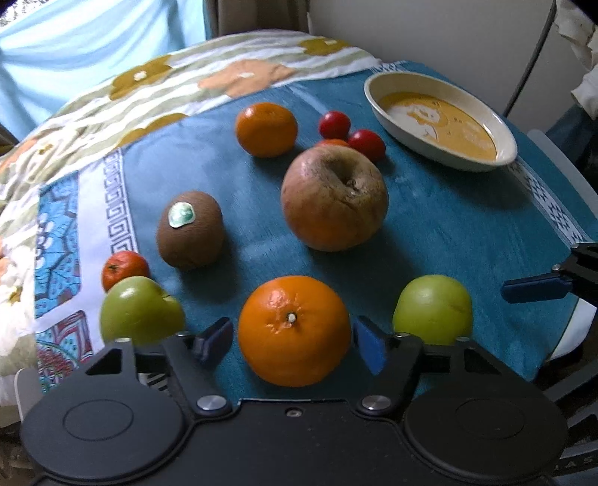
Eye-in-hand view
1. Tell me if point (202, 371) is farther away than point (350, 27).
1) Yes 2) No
2
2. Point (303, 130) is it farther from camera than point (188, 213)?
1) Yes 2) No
1
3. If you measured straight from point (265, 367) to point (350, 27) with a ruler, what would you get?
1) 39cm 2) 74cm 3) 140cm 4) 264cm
3
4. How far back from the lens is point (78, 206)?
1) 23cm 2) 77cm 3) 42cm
1
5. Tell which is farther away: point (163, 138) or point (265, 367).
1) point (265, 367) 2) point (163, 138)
2
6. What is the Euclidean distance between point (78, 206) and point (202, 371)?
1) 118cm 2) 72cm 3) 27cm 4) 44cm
3
